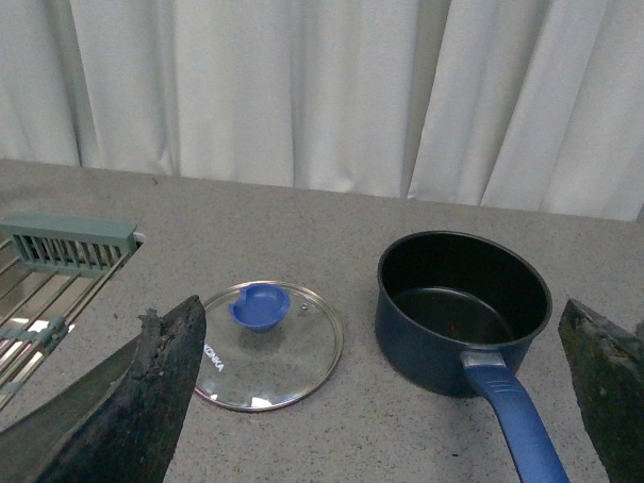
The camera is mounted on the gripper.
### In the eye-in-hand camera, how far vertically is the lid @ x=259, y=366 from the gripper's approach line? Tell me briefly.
The lid @ x=259, y=366 is 256 millimeters down.

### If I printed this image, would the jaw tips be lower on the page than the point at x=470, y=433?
No.

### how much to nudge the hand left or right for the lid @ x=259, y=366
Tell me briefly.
For the lid @ x=259, y=366: 90 millimeters to the left.

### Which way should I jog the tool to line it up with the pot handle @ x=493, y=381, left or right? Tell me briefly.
From what I can see, right.

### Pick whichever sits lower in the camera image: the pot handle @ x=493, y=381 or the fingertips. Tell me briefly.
In the camera image, the pot handle @ x=493, y=381 appears lower than the fingertips.

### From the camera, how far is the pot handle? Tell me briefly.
About 316 millimeters.

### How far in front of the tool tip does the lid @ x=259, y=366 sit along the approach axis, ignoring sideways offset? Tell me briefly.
219 millimeters or so.

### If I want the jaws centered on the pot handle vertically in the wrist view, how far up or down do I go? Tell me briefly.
A correction of 186 millimeters down.

